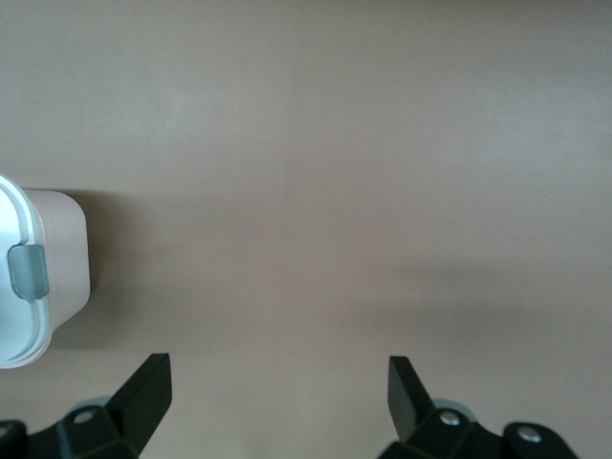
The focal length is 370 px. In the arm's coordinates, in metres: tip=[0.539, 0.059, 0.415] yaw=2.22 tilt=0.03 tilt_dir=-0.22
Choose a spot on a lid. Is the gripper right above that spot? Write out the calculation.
Lid: at (24, 281)
Spot straight below the gripper: (304, 233)
Error right in the picture ~ -0.320 m
Error up in the picture ~ -0.030 m
Picture right, in the arm's axes = (cos(yaw), sin(yaw)) = (cos(2.22), sin(2.22)) = (-0.605, 0.797)
Picture up, in the arm's axes = (-sin(yaw), cos(yaw)) = (-0.797, -0.605)
Move = error right * picture right + error up * picture up = -0.320 * (-0.605, 0.797) + (-0.030) * (-0.797, -0.605) = (0.218, -0.237) m
New position = tip + move = (0.539, 0.059) + (0.218, -0.237) = (0.757, -0.178) m
Distance to move = sqrt(0.218**2 + (-0.237)**2) = 0.322 m
Lined up (within 0.02 m)? 0.322 >= 0.02, so no
